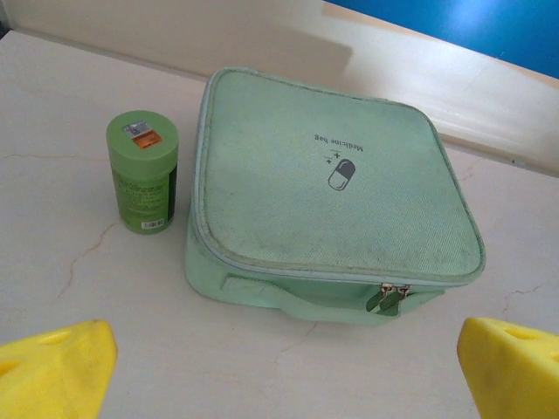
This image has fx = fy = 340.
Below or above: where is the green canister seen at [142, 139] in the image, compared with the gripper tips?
above
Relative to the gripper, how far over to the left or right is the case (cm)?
right: 3.7
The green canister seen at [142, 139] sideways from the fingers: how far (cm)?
left: 10.0
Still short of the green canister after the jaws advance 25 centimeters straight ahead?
no
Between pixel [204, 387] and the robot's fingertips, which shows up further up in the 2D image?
the robot's fingertips
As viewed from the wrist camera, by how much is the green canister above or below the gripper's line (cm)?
up: 1.1
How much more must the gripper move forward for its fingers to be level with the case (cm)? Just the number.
18.1
